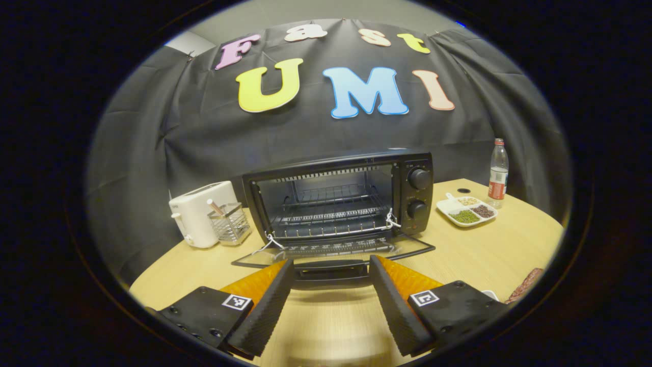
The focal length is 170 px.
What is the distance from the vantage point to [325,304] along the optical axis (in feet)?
0.621

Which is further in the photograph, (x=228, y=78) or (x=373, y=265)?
(x=228, y=78)

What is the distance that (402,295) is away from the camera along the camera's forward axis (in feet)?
0.233

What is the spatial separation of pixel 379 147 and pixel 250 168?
577 millimetres

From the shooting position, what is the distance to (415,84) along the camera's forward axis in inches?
23.39

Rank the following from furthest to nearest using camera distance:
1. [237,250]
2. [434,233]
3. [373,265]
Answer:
[237,250] → [434,233] → [373,265]

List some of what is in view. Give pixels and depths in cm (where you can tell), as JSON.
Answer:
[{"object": "pale wood-grain table", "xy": [484, 250]}, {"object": "white toaster", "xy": [201, 213], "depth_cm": 35.6}, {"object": "white divided dish", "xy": [466, 210]}, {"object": "clear plastic bottle", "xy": [498, 175]}, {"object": "wire mesh basket", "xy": [231, 223]}, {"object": "electric oven", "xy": [338, 196], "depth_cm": 53.6}]

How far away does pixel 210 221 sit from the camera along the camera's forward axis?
1.247ft

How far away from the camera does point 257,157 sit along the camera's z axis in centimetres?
66.5

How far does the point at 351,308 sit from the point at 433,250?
208 millimetres

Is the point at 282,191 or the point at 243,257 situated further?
the point at 282,191

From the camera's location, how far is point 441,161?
2.086 ft

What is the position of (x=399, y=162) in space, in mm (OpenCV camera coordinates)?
(131, -47, 266)

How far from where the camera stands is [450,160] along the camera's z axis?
629mm

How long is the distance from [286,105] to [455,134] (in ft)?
2.795

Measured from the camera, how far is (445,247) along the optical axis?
24.8 centimetres

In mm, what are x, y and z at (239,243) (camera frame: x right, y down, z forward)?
(-248, 187, 392)

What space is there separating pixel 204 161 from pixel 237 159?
203 millimetres
